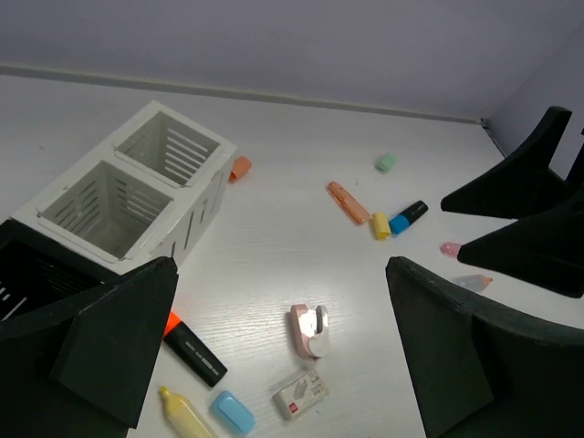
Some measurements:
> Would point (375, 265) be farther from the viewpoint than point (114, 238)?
Yes
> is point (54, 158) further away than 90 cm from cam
No
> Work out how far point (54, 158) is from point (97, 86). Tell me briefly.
Estimated: 16.0 cm.
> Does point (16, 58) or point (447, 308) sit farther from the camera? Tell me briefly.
Farther: point (16, 58)
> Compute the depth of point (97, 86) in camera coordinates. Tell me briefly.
Point (97, 86) sits about 54.6 cm away.
